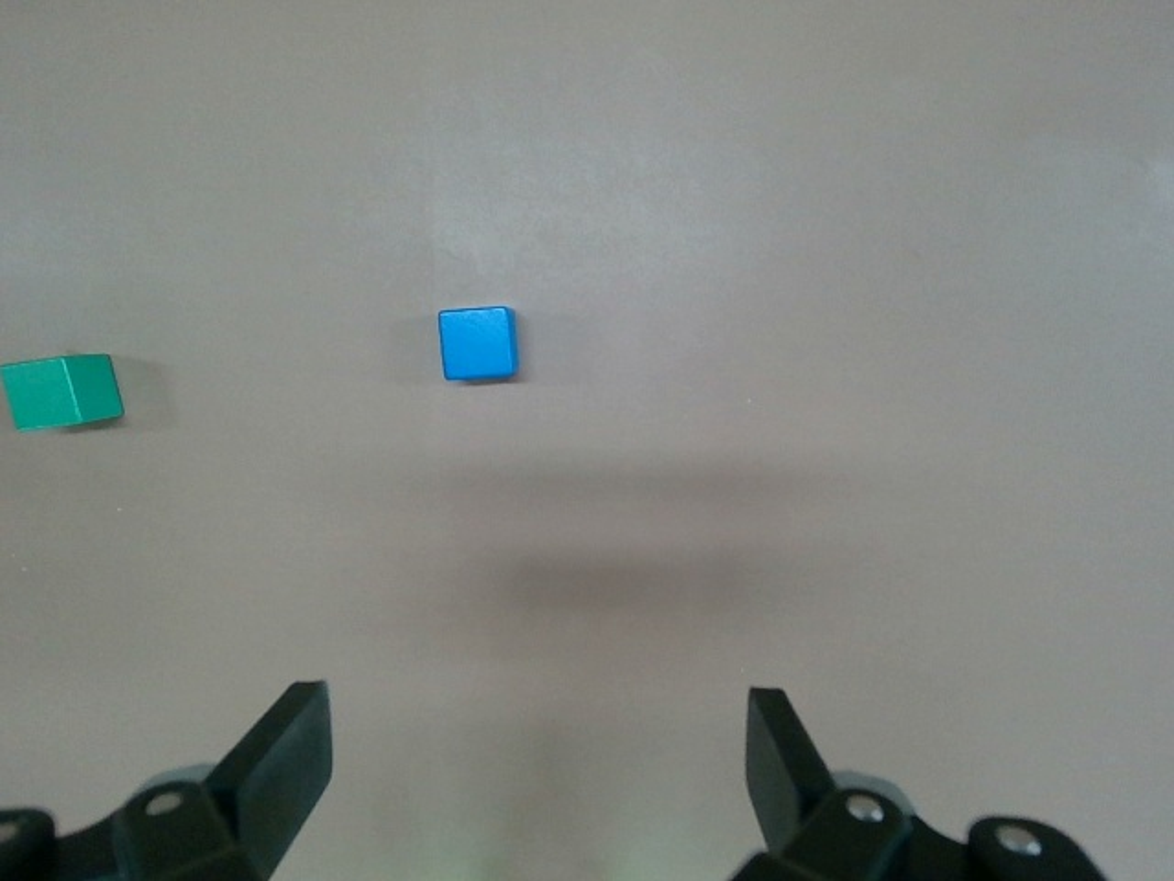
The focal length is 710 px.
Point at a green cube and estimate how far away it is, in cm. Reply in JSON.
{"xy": [61, 391], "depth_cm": 51.2}
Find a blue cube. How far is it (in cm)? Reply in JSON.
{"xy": [477, 342], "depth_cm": 50.8}
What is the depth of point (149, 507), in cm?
57.7
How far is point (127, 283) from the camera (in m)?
0.55
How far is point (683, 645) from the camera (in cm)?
59.6
